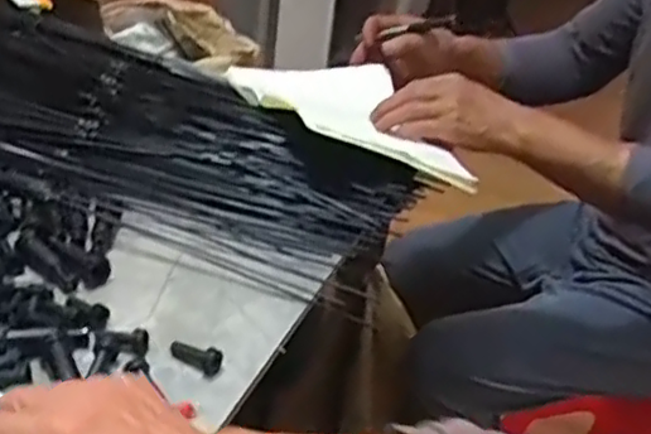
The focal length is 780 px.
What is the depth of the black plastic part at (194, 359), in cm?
54.9
